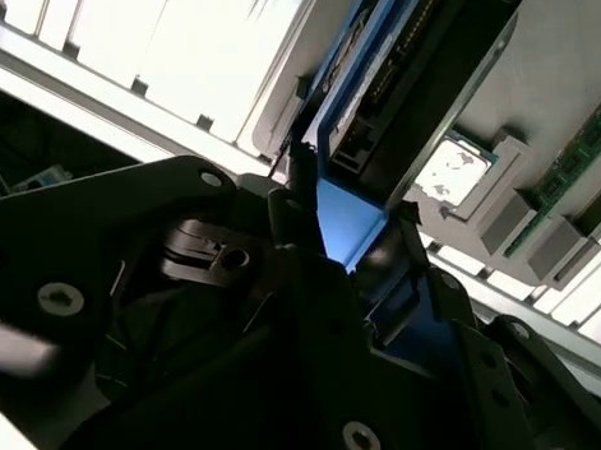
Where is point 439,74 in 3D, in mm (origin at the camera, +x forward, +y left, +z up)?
(124, -34, 37)

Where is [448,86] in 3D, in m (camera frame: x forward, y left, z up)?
(0.124, -0.036, 0.034)

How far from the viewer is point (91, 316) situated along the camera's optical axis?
0.07m

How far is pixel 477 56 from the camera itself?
12.1cm

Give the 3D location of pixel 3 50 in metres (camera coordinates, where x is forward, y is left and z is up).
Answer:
(0.267, 0.159, 0.093)

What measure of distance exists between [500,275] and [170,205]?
0.28m

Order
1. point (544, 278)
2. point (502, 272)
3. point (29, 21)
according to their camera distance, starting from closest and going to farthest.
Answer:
point (29, 21) → point (544, 278) → point (502, 272)

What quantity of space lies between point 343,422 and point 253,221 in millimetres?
57

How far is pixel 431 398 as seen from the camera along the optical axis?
0.09 metres

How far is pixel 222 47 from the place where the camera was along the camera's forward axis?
26.3 centimetres

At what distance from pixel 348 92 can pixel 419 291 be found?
0.06 m

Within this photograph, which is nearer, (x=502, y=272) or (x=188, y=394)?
(x=188, y=394)

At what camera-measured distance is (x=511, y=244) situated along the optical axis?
0.28 m

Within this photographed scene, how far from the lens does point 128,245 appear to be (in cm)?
8.9

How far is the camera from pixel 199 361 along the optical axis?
2.96 inches

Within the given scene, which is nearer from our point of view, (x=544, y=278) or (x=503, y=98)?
(x=503, y=98)

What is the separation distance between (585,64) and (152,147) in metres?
0.23

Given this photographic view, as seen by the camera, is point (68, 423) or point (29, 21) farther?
point (29, 21)

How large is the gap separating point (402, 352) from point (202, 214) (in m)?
0.05

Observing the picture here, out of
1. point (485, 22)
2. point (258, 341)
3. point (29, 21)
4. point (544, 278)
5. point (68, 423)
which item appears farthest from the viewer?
point (544, 278)

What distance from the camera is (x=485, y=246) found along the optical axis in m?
0.29

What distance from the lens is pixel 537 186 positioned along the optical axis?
282mm
